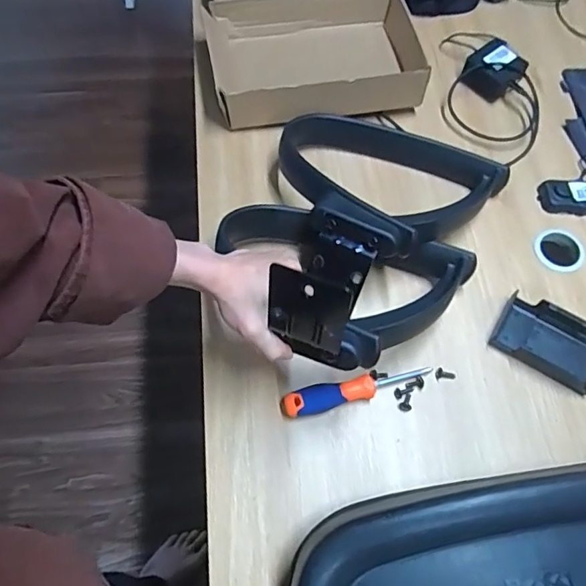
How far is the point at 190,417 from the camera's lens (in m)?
1.363

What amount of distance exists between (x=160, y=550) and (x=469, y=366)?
94.3cm

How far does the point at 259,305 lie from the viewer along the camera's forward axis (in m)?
0.490

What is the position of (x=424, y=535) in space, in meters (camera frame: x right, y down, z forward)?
(0.118, 0.218, 0.459)

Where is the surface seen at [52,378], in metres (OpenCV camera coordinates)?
(-0.670, 0.240, 1.421)

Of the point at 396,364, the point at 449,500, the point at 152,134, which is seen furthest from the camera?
the point at 152,134

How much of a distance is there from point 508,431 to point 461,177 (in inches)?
14.25

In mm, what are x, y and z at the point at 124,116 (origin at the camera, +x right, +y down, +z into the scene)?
(-620, -652, 1878)

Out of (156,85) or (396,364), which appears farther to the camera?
(156,85)

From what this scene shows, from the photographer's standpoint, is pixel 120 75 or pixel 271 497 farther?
pixel 120 75

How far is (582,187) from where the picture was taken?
75.0cm

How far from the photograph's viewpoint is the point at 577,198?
73.8cm

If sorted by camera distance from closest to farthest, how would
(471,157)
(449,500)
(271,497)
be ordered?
1. (449,500)
2. (271,497)
3. (471,157)

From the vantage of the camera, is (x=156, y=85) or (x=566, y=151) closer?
(x=566, y=151)

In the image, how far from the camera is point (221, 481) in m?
0.579

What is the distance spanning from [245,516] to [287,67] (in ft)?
2.506

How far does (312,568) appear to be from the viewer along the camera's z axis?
455 mm

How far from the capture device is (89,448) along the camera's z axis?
134.3 cm

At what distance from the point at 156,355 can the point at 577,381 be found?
1096mm

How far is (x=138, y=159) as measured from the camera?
1863 millimetres

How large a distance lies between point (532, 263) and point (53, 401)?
1.249 metres

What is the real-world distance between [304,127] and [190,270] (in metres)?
0.369

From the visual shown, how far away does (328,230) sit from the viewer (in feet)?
2.024
